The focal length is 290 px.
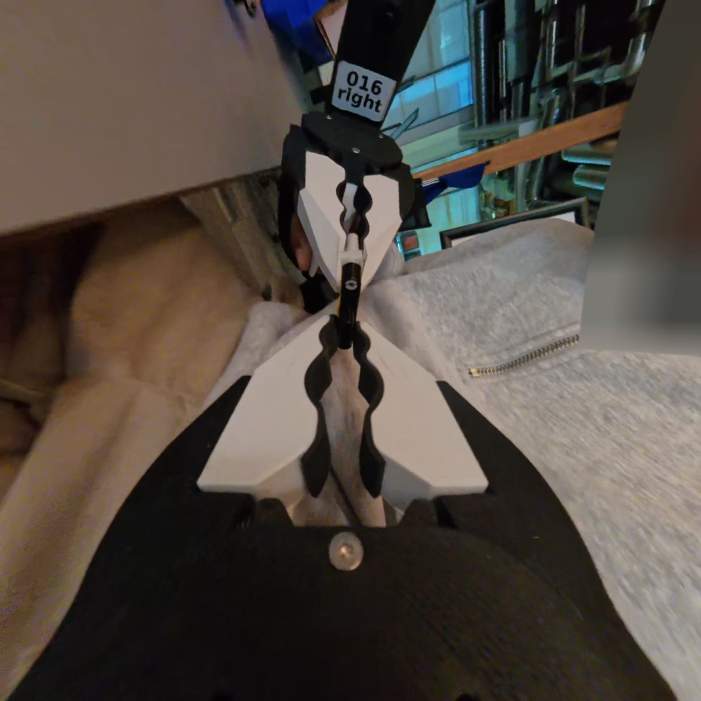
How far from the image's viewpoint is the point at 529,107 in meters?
3.916

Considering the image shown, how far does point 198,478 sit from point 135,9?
20.8cm

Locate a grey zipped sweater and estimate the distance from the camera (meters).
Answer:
(531,436), 0.168 meters

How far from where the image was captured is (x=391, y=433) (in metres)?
0.076

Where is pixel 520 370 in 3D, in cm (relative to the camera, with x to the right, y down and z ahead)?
(11.3, 1.3, 19.6)

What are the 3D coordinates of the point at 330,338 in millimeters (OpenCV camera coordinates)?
(-8, -5, 121)

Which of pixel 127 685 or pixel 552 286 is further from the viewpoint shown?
pixel 552 286

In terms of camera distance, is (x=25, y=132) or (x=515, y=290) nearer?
(x=25, y=132)

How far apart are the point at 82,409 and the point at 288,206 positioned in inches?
7.14

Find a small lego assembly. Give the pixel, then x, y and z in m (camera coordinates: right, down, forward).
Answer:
(348, 299), at (-0.001, -0.022, 0.125)

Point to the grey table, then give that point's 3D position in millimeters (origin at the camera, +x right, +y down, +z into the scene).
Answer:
(114, 94), at (-91, -98, 113)

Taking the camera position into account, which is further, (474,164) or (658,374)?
(474,164)

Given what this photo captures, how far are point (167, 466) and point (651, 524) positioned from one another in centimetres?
19.0

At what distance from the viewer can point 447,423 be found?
0.079 metres

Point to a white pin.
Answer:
(351,248)

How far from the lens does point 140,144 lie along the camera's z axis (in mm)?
120

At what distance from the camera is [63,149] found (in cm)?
9.0

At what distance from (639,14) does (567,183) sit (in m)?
1.340

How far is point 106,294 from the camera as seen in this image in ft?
0.465

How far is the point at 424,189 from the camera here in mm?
2455

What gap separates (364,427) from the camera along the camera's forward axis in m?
0.079
